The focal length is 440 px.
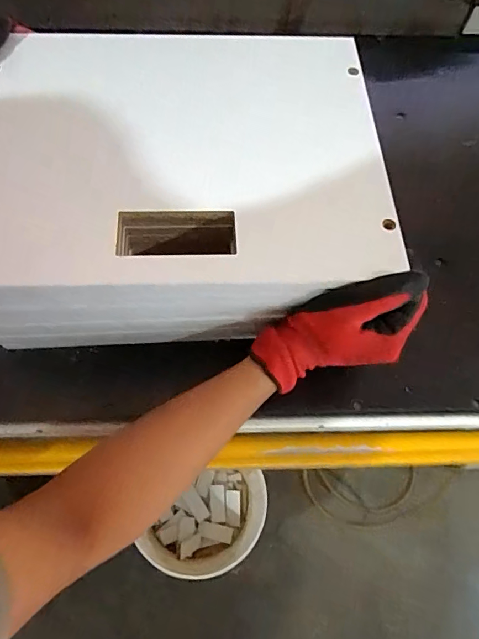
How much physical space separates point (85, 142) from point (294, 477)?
3.723ft

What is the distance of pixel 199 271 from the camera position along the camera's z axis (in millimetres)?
351

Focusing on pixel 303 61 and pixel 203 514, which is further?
pixel 203 514

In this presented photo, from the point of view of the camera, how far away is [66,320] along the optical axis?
15.44 inches

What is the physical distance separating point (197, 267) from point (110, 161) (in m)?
0.129

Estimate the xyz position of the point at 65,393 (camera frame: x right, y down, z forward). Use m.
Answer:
(-0.212, 0.090, 0.527)

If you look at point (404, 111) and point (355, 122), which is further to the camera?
point (404, 111)

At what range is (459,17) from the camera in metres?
0.940

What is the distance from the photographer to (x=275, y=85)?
48.0cm

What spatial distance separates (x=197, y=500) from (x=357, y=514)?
1.562 feet

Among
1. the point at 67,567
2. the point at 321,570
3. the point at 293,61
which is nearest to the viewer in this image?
the point at 67,567

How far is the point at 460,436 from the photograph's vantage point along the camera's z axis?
1.884ft

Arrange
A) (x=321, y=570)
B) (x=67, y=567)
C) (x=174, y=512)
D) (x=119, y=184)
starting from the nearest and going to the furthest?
(x=67, y=567)
(x=119, y=184)
(x=174, y=512)
(x=321, y=570)

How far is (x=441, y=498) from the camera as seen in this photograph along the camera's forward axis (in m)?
1.320

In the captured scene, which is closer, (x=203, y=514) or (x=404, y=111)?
(x=404, y=111)

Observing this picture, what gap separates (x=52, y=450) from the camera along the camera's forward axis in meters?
0.526

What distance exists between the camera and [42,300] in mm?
353

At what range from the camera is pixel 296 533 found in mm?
1262

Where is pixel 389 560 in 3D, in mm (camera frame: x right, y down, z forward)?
(410, 664, 1237)

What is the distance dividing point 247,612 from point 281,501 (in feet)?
0.968

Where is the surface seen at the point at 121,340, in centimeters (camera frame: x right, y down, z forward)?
(-12.1, 2.2, 44.7)

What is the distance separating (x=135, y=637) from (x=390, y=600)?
0.679 metres

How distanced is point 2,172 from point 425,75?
592mm
